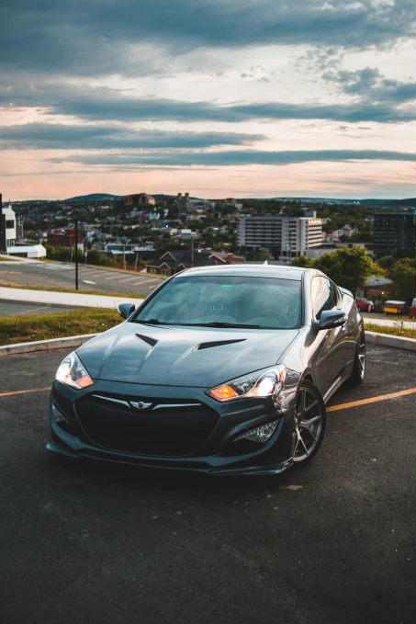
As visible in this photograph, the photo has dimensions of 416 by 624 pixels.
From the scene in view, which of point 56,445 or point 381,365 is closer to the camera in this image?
point 56,445

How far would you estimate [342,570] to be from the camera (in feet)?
11.4

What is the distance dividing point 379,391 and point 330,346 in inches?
62.4

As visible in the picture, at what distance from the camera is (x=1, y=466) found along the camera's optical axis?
4.87 metres

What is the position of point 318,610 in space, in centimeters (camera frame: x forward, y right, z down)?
(309, 52, 140)

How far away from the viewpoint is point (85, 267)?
6154cm

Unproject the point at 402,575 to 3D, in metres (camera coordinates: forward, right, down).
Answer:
(3.43, 1.01, 1.37)

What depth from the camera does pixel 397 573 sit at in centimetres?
344

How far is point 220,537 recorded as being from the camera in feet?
12.5

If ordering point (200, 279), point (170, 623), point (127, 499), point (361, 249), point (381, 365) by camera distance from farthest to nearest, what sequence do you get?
1. point (361, 249)
2. point (381, 365)
3. point (200, 279)
4. point (127, 499)
5. point (170, 623)

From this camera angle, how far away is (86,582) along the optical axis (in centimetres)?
333

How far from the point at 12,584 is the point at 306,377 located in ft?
8.43

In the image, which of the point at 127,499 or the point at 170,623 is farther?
the point at 127,499

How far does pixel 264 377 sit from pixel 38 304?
14.1 metres

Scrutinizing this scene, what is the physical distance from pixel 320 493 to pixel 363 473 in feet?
1.77

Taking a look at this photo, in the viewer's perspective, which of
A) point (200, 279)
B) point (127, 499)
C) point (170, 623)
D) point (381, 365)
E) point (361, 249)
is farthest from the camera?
point (361, 249)

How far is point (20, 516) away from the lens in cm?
405

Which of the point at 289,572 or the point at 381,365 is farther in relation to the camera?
the point at 381,365

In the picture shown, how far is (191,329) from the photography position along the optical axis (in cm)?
543

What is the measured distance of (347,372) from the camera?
689 cm

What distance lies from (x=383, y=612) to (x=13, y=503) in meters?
2.38

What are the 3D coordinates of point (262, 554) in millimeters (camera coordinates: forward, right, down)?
(3606, 297, 1328)

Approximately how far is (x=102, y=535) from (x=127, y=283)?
145 ft
